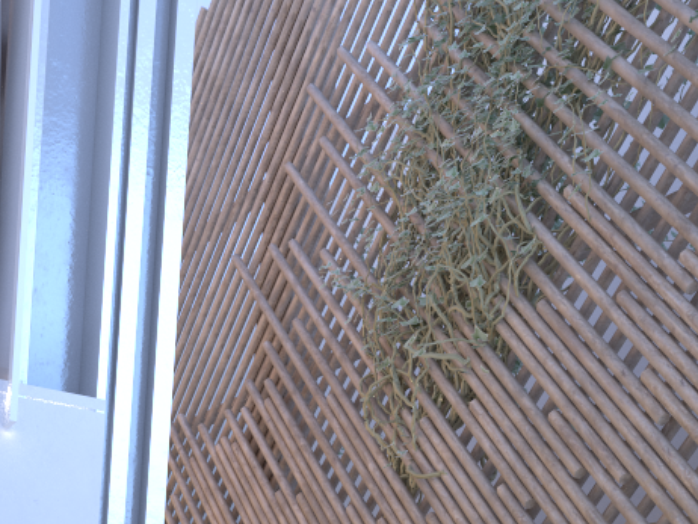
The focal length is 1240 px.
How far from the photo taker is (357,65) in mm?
4629

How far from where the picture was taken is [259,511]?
446 centimetres

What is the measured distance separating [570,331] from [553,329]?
6cm

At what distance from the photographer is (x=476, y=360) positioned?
3.65m

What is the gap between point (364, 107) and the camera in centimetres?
474

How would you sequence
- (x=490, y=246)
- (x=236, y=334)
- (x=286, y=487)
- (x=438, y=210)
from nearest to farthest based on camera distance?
(x=490, y=246)
(x=438, y=210)
(x=286, y=487)
(x=236, y=334)

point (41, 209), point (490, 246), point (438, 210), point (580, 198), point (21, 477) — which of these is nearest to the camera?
point (21, 477)

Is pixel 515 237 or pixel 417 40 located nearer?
pixel 515 237

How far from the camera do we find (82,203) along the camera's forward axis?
4.69ft

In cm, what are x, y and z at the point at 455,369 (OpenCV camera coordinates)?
(30, 28, 370)

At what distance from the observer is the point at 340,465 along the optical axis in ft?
13.5

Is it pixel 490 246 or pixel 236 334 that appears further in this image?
pixel 236 334

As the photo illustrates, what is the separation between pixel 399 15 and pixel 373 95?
0.27 meters

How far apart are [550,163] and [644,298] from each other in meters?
0.90

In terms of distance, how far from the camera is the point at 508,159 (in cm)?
369

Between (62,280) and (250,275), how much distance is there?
357cm

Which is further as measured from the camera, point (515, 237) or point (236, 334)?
point (236, 334)

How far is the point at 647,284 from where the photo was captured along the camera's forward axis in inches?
127

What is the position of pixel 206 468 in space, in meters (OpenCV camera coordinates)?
(-0.54, 0.73, 4.89)

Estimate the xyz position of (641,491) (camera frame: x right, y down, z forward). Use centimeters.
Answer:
(115, 83, 500)

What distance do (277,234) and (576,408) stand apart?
1929mm

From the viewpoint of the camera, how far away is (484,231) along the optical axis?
375cm

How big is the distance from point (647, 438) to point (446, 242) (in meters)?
0.99
